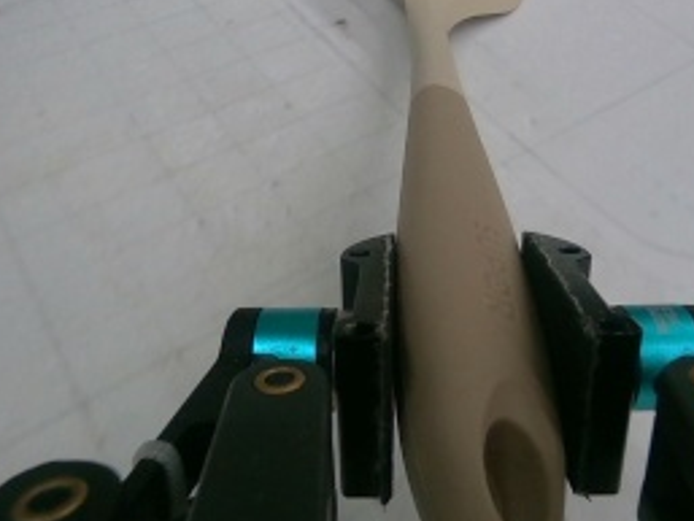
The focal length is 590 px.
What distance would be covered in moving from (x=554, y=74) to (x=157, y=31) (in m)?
0.154

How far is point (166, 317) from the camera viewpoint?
16.1 cm

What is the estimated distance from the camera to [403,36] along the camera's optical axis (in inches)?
9.11

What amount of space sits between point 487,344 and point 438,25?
0.162 metres

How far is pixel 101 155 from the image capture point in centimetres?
19.6

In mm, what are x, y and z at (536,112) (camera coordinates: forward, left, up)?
(205, -68, 53)

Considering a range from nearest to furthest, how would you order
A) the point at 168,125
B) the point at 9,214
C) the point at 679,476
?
1. the point at 679,476
2. the point at 9,214
3. the point at 168,125

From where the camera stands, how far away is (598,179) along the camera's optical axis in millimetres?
187

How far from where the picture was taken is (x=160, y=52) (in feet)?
0.744

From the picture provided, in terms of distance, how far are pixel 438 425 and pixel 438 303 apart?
18 millimetres

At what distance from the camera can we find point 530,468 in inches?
2.84

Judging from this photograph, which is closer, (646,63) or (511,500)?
(511,500)

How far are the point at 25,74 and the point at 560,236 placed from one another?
0.194 m

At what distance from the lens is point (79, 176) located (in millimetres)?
191

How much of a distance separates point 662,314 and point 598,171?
0.414 ft

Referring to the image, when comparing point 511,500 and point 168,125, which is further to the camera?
point 168,125

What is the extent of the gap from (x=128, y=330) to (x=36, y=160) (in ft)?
0.244

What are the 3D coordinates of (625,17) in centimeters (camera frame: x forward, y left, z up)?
(23.9, -11.8, 10.3)

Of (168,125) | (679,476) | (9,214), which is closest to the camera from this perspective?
(679,476)

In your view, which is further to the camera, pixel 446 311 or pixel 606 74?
pixel 606 74

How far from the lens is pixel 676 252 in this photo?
169 millimetres

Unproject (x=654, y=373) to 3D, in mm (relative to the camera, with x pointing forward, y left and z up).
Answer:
(71, -39, -14)

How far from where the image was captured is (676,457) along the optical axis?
6.2cm
